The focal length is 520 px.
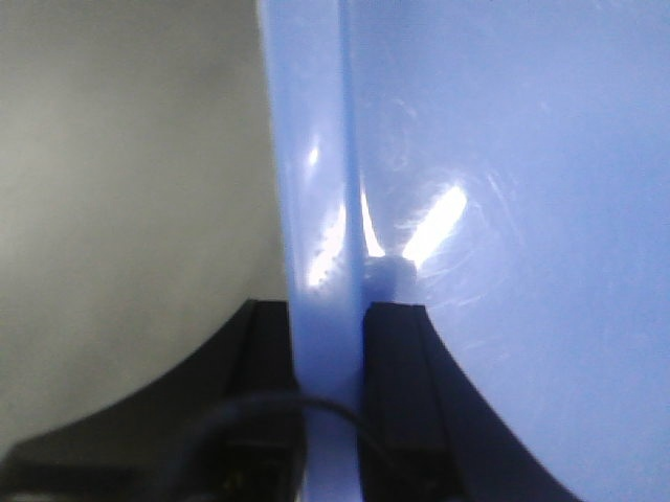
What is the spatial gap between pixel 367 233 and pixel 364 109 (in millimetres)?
38

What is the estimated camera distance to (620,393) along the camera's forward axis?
170 millimetres

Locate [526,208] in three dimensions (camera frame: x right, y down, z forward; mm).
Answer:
(61, -6, 156)

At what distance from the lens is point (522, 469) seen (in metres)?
0.065

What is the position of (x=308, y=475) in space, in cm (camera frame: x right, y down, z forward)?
(-0.3, 4.4, 9.2)

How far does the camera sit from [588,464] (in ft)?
0.574

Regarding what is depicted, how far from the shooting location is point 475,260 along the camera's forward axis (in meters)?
0.159

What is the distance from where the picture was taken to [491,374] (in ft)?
0.558

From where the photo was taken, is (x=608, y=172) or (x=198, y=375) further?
(x=608, y=172)

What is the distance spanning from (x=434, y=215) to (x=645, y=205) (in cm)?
6.7

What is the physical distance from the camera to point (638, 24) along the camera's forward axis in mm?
155

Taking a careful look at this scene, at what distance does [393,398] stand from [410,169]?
8.8 cm

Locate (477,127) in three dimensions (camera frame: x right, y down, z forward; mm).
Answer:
(45, -30, 151)

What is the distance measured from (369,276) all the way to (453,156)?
0.046m

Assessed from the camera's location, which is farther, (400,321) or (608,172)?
(608,172)

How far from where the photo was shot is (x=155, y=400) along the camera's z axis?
0.073m

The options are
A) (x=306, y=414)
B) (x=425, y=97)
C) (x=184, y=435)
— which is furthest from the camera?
(x=425, y=97)

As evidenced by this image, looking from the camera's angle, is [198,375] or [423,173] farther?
[423,173]

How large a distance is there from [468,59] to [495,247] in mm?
57

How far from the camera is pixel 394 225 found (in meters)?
0.156

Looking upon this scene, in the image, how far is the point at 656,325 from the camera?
0.551 ft

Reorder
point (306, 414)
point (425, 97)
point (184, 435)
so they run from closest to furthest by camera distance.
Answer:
point (184, 435), point (306, 414), point (425, 97)
